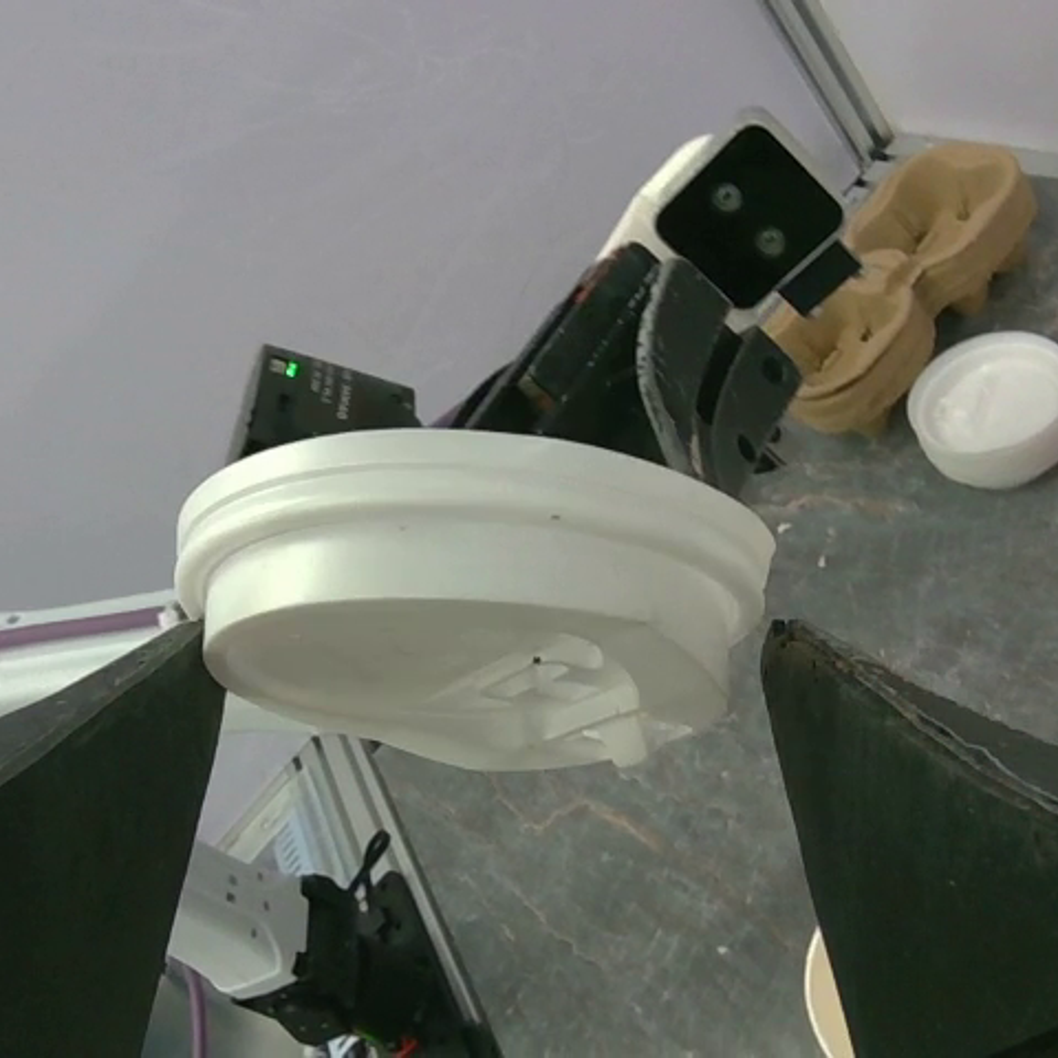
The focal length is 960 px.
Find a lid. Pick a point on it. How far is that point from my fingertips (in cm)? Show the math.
Where the fingertips would meet: at (492, 639), depth ≈ 15.0 cm
Lid: at (477, 596), depth ≈ 11.8 cm
Ahead = object depth - fingertip depth = 11.8 - 15.0 = -3.2 cm
Right of the fingertips ≈ -0.2 cm
Down from the fingertips ≈ -0.9 cm
Total distance = √(ahead² + right² + down²) = √((-3.2)² + (-0.2)² + (-0.9)²) = 3.3 cm
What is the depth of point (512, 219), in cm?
78.6
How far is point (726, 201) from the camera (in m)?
0.267
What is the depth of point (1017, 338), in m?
0.579
